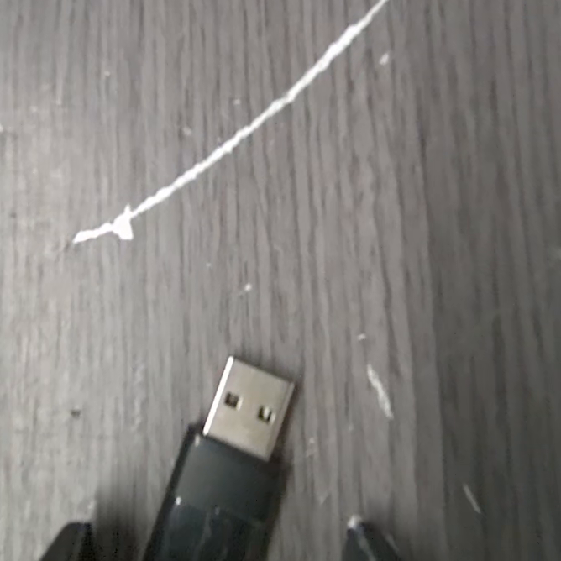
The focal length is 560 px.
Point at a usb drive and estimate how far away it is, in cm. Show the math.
Location: (211, 532)
Opposite edges: (158, 513), (264, 548)
Span in pixels = √((264 − 158)² + (548 − 513)²) = 112 px
True span ≈ 1.8 cm
Distance = focal length × true span / span in pixels = 560 × 1.8 / 112 = 9.0 cm
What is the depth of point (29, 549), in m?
0.10
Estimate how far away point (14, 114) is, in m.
0.11
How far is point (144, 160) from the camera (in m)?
0.11
